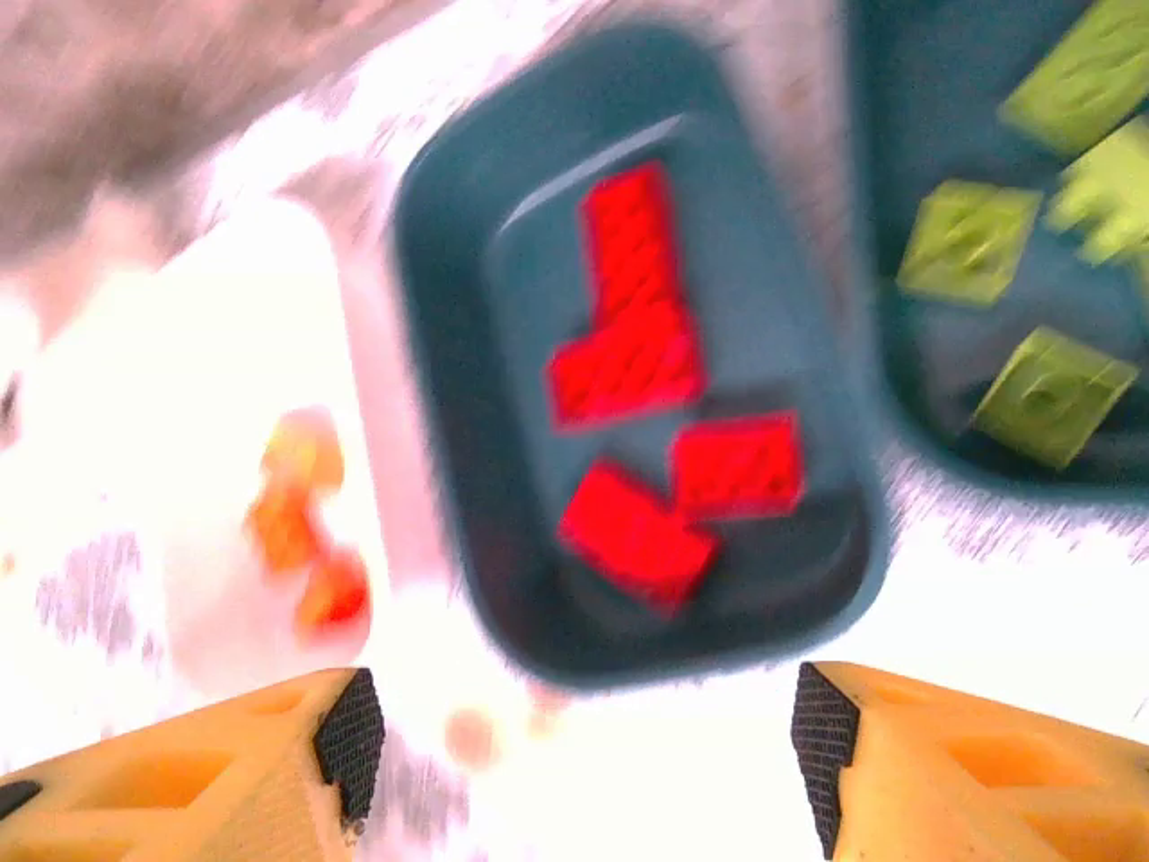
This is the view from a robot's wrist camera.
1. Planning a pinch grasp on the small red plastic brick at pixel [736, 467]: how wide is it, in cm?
5.0 centimeters.
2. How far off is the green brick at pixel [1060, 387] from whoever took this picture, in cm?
23.1 centimeters.
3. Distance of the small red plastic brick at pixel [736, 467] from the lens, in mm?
273 millimeters.
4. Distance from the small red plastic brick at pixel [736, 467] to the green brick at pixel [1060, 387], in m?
0.111 meters.
